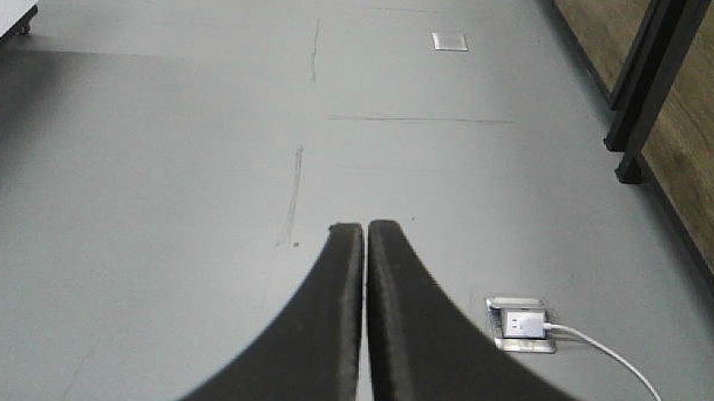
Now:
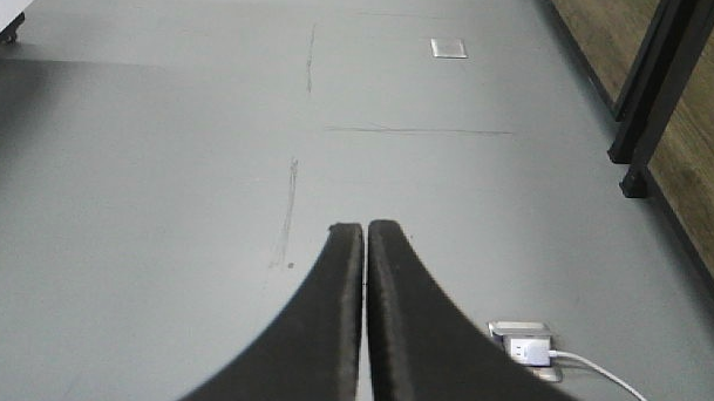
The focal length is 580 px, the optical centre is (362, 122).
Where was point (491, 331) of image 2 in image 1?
[489, 306]
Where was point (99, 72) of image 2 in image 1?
[110, 62]
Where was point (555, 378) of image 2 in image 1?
[549, 349]
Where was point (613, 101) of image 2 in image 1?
[609, 91]
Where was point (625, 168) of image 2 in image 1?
[620, 155]
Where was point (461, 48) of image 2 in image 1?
[462, 41]
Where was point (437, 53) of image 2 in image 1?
[439, 46]
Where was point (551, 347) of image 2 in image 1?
[546, 320]
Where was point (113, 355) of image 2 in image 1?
[127, 326]
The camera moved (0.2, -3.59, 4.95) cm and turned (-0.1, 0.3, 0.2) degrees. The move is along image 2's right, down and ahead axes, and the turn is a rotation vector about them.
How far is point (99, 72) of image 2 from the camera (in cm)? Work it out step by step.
Match in image 1: (110, 62)
Lens distortion: small
With the camera's turn undone = (110, 62) rotated by (0.1, -0.3, -0.2) degrees = (106, 62)
Shift in y = 62 - 72 = -10 px
Pixels from centre = 62 - 122 = -60 px
Depth = (focal length * move down - pixels from centre * move ahead) / shift = (580 * (-3.59) - (-60) * 4.95) / (-10) = (-2082.2 - (-297)) / (-10) = -1785.2 / (-10) = 178.5 cm
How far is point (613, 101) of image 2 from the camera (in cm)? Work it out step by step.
Match in image 1: (609, 91)
Lens distortion: small
With the camera's turn undone = (609, 91) rotated by (0.1, -0.3, -0.2) degrees = (605, 89)
Shift in y = 89 - 101 = -12 px
Pixels from centre = 89 - 122 = -33 px
Depth = (focal length * move down - pixels from centre * move ahead) / shift = (580 * (-3.59) - (-33) * 4.95) / (-12) = (-2082.2 - (-163.35)) / (-12) = -1918.85 / (-12) = 159.9 cm
